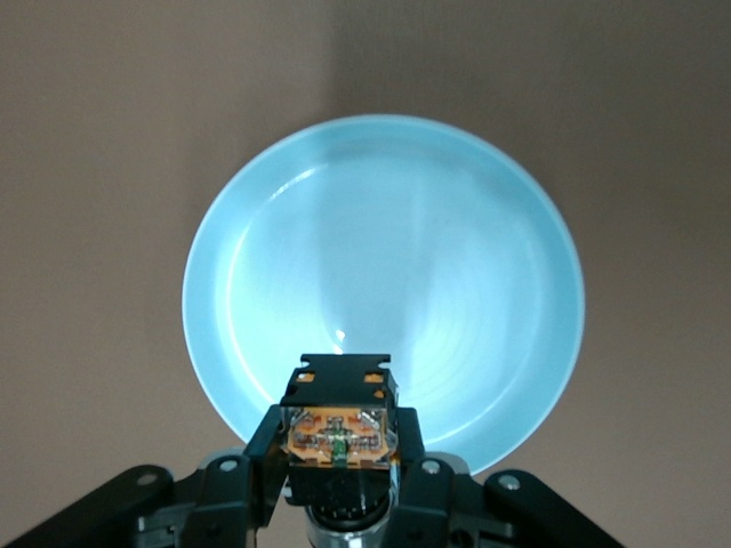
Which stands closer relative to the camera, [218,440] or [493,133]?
[493,133]

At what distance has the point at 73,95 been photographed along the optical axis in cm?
20.5

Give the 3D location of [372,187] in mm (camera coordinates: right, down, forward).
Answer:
(2, -42, 203)

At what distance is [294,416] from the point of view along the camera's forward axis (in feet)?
0.441

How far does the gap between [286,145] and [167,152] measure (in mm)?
62

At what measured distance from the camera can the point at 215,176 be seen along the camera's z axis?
21.2 centimetres

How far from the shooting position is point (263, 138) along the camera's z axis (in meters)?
0.207

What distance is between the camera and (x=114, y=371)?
240 mm

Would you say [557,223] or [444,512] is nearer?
[444,512]

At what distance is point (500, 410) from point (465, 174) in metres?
0.121

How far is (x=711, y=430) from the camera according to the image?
9.25 inches

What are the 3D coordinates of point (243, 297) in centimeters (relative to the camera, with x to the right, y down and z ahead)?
(-6.1, 0.9, 21.7)

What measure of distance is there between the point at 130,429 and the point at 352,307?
14.8cm

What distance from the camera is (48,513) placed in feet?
0.869

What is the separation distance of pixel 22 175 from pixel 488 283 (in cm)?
23.4

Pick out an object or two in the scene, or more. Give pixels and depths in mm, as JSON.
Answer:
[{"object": "blocky orange switch", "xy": [342, 425], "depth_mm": 132}, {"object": "glossy round blue plate", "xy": [480, 263], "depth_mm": 211}]

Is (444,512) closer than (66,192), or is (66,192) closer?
(444,512)

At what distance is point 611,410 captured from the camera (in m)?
0.234
